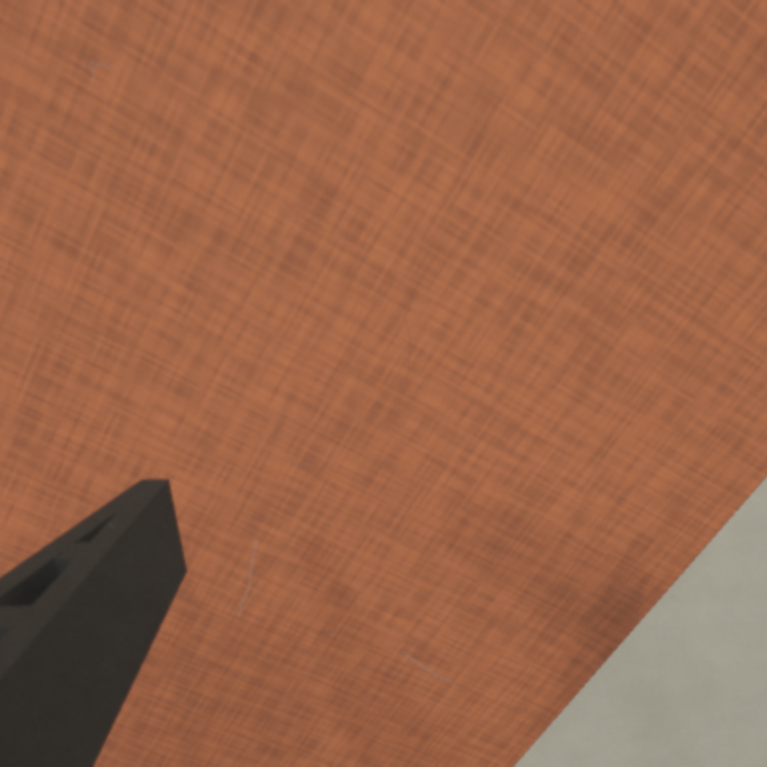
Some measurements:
The approach-axis offset between the TCP and the surface at (296, 221) is 4.2 cm.
The approach-axis offset between the TCP and the surface at (740, 47) is 4.7 cm.
The approach-axis offset between the TCP and the surface at (246, 631) is 4.2 cm.
